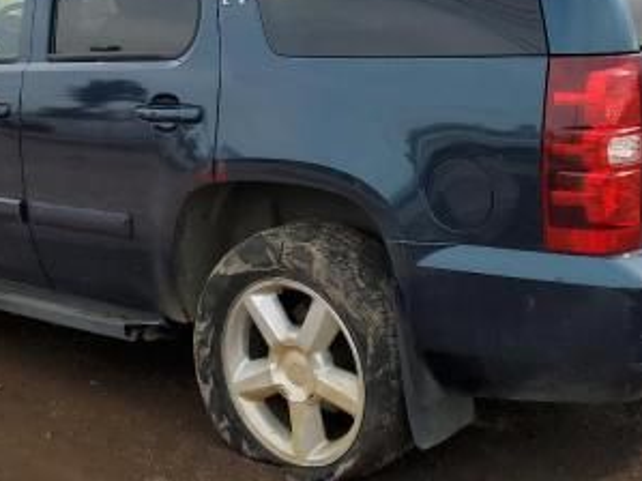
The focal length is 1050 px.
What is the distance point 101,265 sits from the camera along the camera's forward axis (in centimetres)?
362

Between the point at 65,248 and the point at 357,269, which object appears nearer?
the point at 357,269

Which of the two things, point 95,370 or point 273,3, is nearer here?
point 273,3

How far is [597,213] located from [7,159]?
2262 millimetres

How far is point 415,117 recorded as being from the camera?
2.69 m

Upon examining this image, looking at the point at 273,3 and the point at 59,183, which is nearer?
the point at 273,3

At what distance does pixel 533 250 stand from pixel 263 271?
0.90 m

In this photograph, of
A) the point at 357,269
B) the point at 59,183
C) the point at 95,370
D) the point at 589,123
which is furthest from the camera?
the point at 95,370

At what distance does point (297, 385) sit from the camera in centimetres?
318

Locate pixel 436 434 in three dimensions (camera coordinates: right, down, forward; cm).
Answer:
(32, 54, 297)

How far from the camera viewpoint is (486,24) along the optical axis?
260 centimetres

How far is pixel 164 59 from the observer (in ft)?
10.9

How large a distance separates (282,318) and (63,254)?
1.00m

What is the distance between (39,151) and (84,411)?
3.22 ft

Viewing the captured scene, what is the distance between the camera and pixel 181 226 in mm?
3338

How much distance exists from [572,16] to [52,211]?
2.02m

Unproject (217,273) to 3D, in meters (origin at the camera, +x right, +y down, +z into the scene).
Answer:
(-0.32, 0.10, 3.25)

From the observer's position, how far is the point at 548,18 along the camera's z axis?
2.50 m

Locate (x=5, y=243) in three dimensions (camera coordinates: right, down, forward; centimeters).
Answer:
(-119, 1, 397)

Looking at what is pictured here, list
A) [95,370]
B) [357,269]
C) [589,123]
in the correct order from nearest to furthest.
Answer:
1. [589,123]
2. [357,269]
3. [95,370]

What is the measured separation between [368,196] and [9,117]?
1.62m

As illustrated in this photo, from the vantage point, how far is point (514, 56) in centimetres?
255

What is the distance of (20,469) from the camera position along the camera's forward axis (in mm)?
3506
